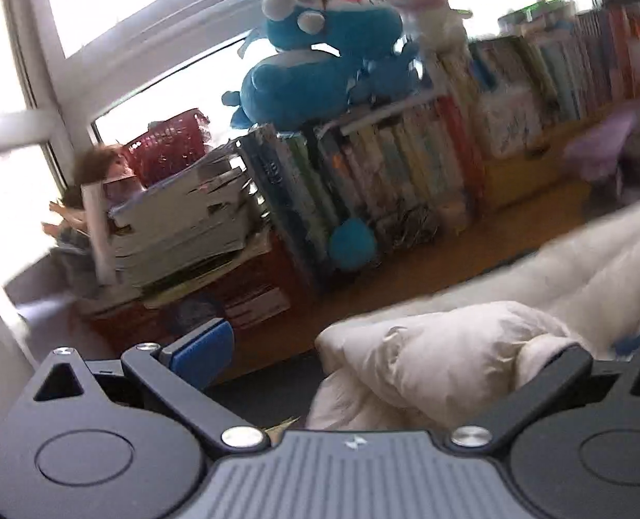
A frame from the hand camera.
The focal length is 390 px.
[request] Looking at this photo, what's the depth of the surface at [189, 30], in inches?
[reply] 25.8 inches.
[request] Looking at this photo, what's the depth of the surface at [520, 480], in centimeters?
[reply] 4.7 centimeters.
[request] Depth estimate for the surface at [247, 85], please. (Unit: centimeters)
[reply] 57.3 centimeters.
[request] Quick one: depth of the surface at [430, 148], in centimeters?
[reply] 63.6 centimeters.
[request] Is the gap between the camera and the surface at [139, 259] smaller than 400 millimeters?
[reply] Nope.
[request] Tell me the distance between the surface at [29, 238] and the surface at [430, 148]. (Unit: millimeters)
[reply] 717 millimeters.
